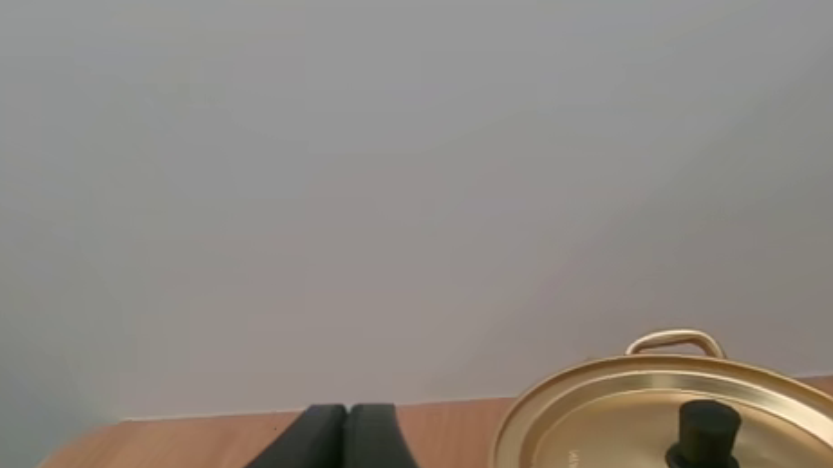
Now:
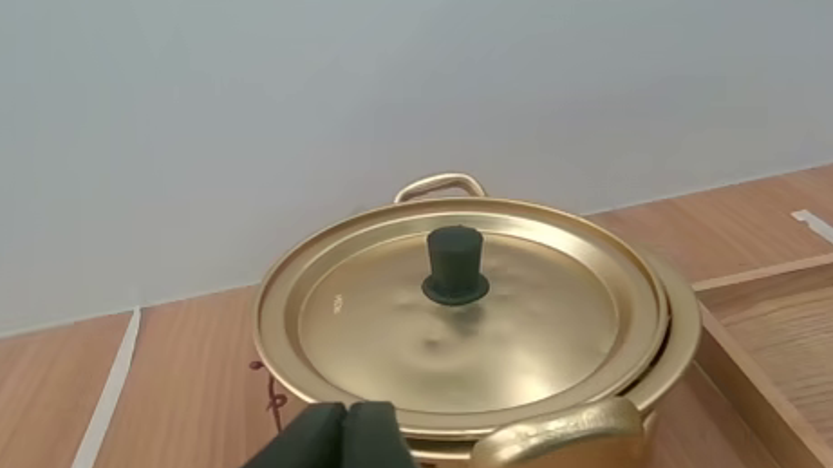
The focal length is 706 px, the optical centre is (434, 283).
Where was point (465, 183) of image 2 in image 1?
[702, 341]
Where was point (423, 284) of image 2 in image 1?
[667, 455]
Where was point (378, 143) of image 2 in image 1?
[605, 279]
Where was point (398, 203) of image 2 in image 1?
[636, 353]
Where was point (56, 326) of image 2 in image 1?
[272, 407]
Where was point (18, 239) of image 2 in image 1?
[257, 325]
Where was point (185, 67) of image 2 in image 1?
[433, 190]
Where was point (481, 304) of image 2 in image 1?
out of view
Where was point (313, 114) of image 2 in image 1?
[545, 245]
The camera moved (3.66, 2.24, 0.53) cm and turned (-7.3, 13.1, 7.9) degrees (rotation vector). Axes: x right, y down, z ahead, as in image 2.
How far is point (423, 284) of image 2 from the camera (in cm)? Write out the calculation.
Match in image 1: (667, 455)
Lens distortion: small
With the camera's turn undone = (667, 455) rotated by (7.3, -13.1, -7.9) degrees = (509, 336)
Disparity in x = 509 - 423 = 86 px
Pixels from centre = 509 - 434 = 75 px
Depth = (focal length * move right - pixels from centre * move ahead) / disparity = (706 * 3.66 - 75 * 0.53) / 86 = (2583.96 - 39.75) / 86 = 2544.21 / 86 = 29.6 cm
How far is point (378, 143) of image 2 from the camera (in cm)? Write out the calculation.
Match in image 1: (605, 279)
Lens distortion: small
With the camera's turn undone = (605, 279) rotated by (7.3, -13.1, -7.9) degrees = (433, 178)
Disparity in x = 433 - 378 = 55 px
Pixels from centre = 433 - 434 = -1 px
Depth = (focal length * move right - pixels from centre * move ahead) / disparity = (706 * 3.66 - (-1) * 0.53) / 55 = (2583.96 - (-0.53)) / 55 = 2584.49 / 55 = 47.0 cm
